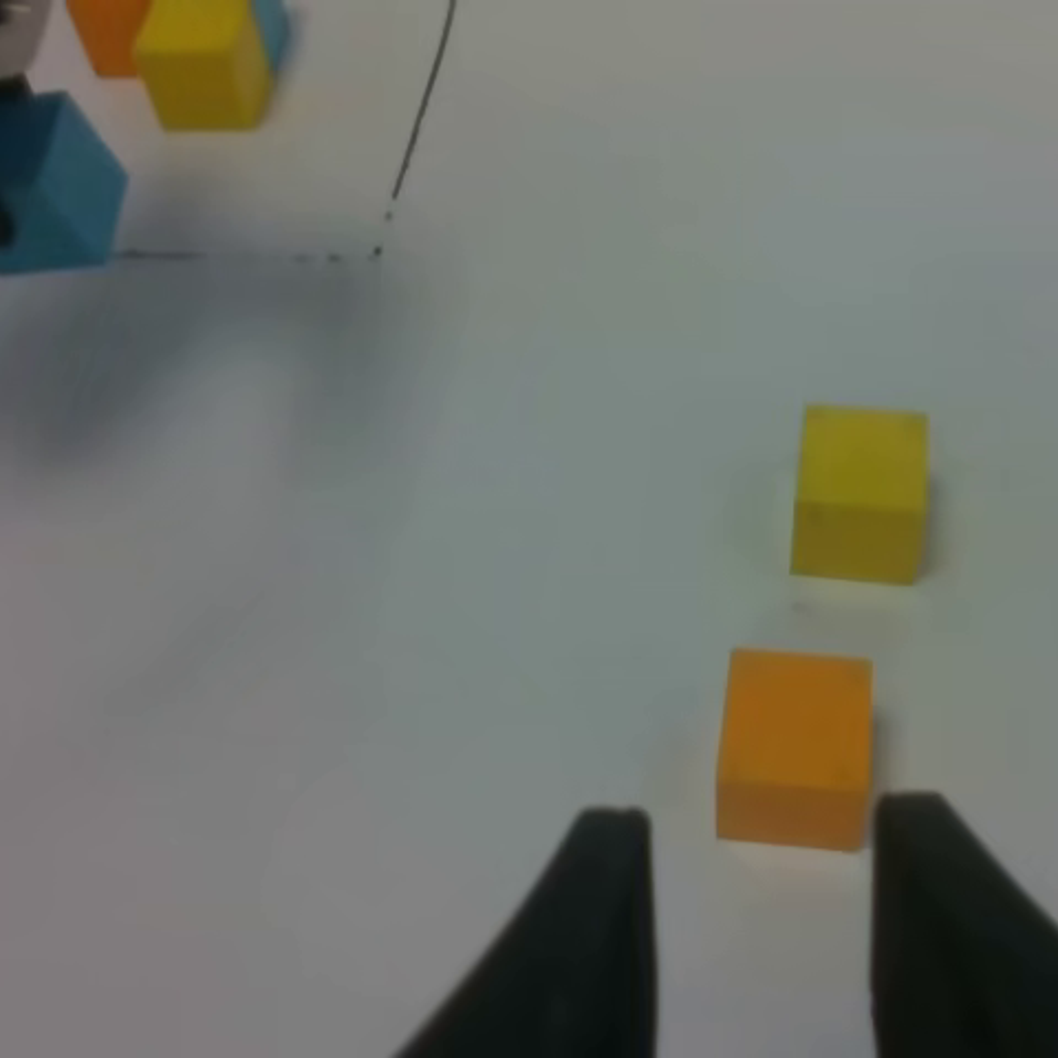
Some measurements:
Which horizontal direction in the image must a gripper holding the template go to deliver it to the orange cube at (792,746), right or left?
Right.

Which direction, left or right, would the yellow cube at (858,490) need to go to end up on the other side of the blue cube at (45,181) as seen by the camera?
Left.

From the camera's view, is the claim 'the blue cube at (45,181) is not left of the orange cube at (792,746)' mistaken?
Yes.

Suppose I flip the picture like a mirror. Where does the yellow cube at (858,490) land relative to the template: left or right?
Left.

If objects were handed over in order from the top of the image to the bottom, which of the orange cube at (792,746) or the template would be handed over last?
The orange cube.

